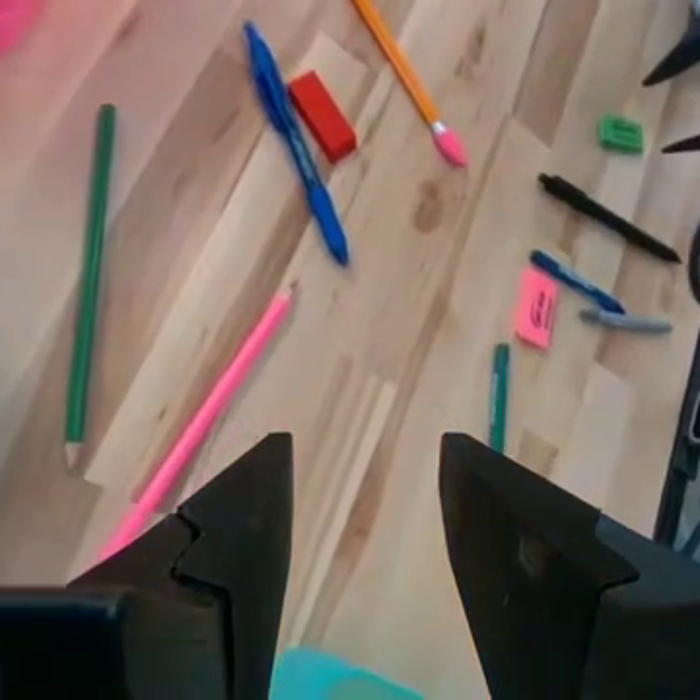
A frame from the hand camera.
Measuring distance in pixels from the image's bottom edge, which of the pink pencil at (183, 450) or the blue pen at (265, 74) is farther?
the blue pen
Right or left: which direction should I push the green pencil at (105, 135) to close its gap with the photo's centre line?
right
